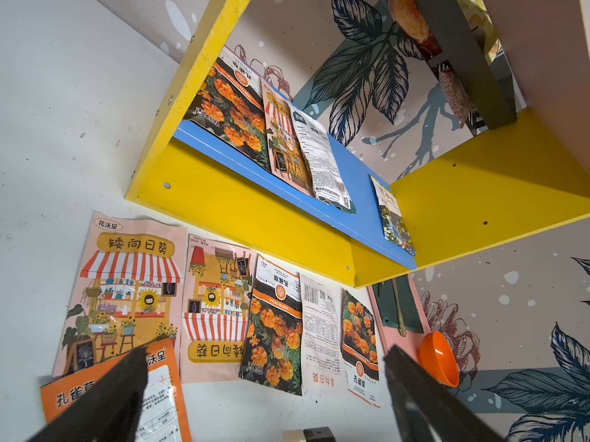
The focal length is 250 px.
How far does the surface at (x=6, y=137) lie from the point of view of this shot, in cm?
I'd estimate 23.0 cm.
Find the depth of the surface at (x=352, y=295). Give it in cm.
Approximately 57.5 cm.
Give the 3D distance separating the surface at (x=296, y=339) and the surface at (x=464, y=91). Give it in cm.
Best guess: 45.9 cm.
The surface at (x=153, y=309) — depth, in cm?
27.1 cm or so.
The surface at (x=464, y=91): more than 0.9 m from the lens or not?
Nope.
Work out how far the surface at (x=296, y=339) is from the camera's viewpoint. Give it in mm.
409 mm from the camera.
